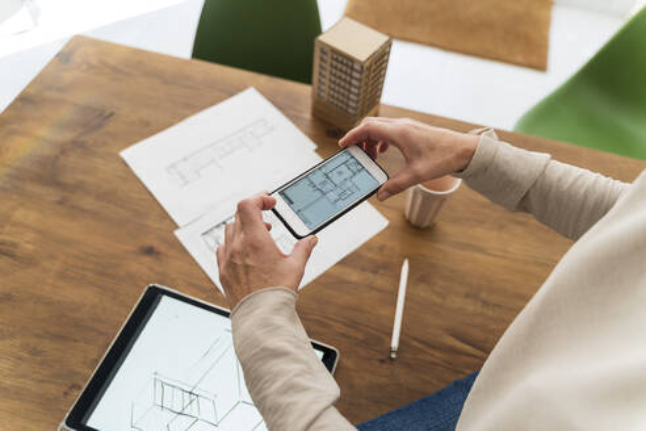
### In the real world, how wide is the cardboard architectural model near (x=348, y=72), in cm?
The span of the cardboard architectural model near (x=348, y=72) from edge to edge is 9.4 centimetres.

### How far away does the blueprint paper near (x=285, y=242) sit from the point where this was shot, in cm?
The depth of the blueprint paper near (x=285, y=242) is 81.8 centimetres.

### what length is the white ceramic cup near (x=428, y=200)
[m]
At its longest, the white ceramic cup near (x=428, y=200) measures roughly 0.080 metres.

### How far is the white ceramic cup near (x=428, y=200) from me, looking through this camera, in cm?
The white ceramic cup near (x=428, y=200) lies at roughly 78.8 centimetres from the camera.

